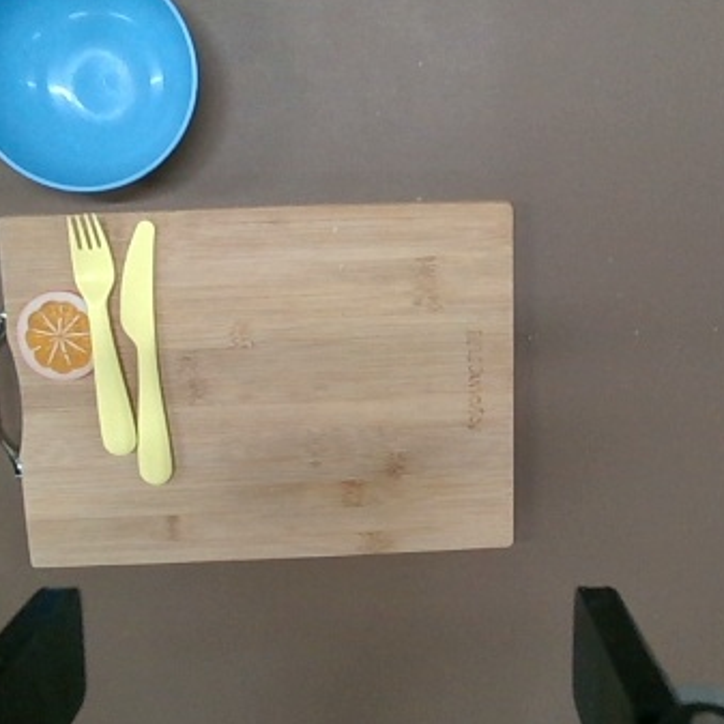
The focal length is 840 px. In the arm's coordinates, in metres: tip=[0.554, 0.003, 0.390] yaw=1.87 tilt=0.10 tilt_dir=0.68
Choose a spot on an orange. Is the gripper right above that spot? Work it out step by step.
Orange: at (54, 323)
Where the gripper would land: (345, 282)
Gap right in the image ≈ -0.186 m
Gap up in the image ≈ -0.020 m
Image right, in the arm's axes = (cos(yaw), sin(yaw)) = (cos(1.87), sin(1.87)) = (-0.295, 0.956)
Image up, in the arm's axes = (-sin(yaw), cos(yaw)) = (-0.956, -0.295)
Move = gap right × image right + gap up × image up = -0.186 × (-0.295, 0.956) + (-0.020) × (-0.956, -0.295) = (0.074, -0.172) m
Target = tip + move = (0.554, 0.003) + (0.074, -0.172) = (0.628, -0.169) m
Length of the move = √(0.074² + (-0.172)²) = 0.187 m
Lined up (within 0.02 m)? 0.187 ≥ 0.02, so no
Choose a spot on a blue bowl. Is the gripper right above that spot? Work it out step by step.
Blue bowl: at (78, 50)
Where the gripper would land: (345, 282)
Gap right in the image ≈ -0.159 m
Gap up in the image ≈ 0.149 m
Image right, in the arm's axes = (cos(yaw), sin(yaw)) = (cos(1.87), sin(1.87)) = (-0.295, 0.956)
Image up, in the arm's axes = (-sin(yaw), cos(yaw)) = (-0.956, -0.295)
Move = gap right × image right + gap up × image up = -0.159 × (-0.295, 0.956) + 0.149 × (-0.956, -0.295) = (-0.096, -0.196) m
Target = tip + move = (0.554, 0.003) + (-0.096, -0.196) = (0.458, -0.193) m
Length of the move = √((-0.096)² + (-0.196)²) = 0.218 m
Lined up (within 0.02 m)? 0.218 ≥ 0.02, so no
